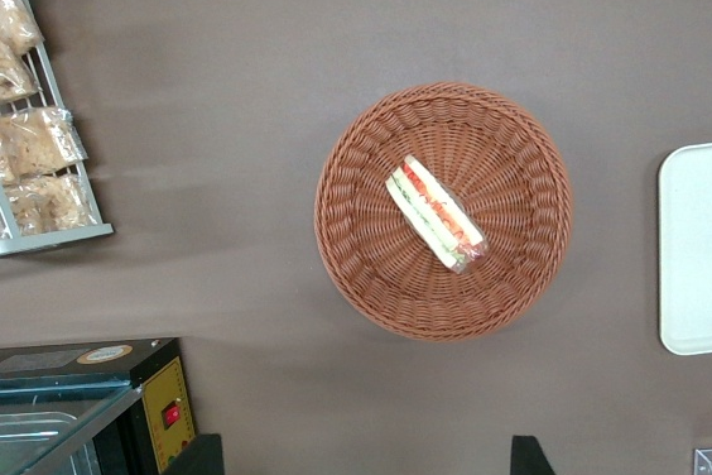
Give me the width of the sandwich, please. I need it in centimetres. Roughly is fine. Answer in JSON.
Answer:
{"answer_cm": 5}
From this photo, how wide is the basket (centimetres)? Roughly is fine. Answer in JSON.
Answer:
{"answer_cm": 29}
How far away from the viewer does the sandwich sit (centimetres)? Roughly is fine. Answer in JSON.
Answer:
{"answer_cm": 51}
